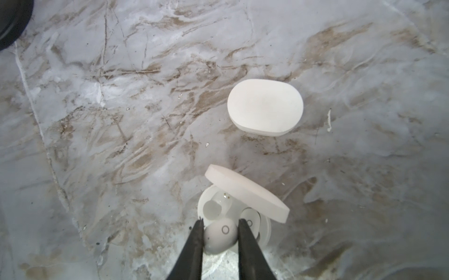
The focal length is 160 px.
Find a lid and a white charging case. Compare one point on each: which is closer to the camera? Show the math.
Lid: pixel (245, 190), depth: about 9.1 cm
White charging case: pixel (265, 105), depth: about 12.4 cm
Depths: 9.1 < 12.4
Closer to the camera: lid
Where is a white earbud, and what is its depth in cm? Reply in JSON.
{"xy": [220, 231], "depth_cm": 8.6}
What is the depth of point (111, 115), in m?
0.184
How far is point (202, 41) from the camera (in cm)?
17.6
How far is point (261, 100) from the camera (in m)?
0.126
